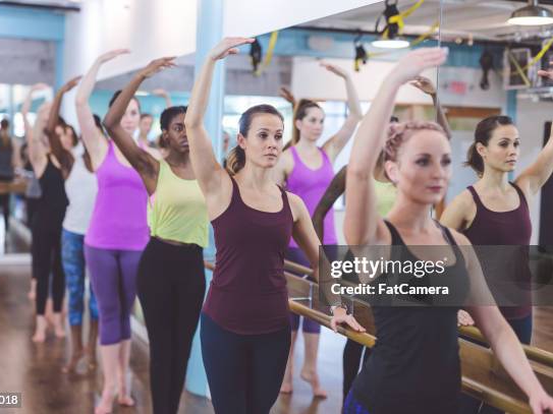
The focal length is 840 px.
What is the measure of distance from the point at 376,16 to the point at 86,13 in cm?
549

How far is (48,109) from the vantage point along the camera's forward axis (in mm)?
6448

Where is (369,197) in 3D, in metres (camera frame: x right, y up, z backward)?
(0.23, 0.02, -2.05)

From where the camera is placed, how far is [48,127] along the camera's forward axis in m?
5.58

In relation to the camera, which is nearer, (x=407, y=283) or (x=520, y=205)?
(x=407, y=283)

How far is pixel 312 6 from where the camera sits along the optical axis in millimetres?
4003

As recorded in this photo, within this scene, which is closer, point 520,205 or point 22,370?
point 520,205

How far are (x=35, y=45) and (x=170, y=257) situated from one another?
668 cm

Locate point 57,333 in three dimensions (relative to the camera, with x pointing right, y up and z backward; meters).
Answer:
(-1.67, -0.96, -6.35)

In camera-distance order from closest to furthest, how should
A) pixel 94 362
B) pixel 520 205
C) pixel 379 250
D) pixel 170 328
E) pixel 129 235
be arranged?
pixel 379 250 < pixel 520 205 < pixel 170 328 < pixel 129 235 < pixel 94 362

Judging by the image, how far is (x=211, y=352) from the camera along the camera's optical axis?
9.70 ft

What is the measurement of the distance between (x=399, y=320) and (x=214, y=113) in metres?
3.05

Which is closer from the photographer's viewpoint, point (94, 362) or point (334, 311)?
point (334, 311)

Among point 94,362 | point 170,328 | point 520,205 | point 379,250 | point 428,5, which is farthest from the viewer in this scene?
point 94,362

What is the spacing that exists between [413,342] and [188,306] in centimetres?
198

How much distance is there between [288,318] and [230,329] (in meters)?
0.25

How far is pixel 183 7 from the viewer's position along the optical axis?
556 centimetres

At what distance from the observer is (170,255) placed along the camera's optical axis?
3.89 meters

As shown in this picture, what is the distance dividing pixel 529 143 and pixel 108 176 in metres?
2.70

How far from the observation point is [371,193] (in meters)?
2.06

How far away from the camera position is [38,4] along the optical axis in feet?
30.2

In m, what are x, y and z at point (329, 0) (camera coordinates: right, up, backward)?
(0.24, 0.95, -3.84)

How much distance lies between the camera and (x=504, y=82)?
9.19ft
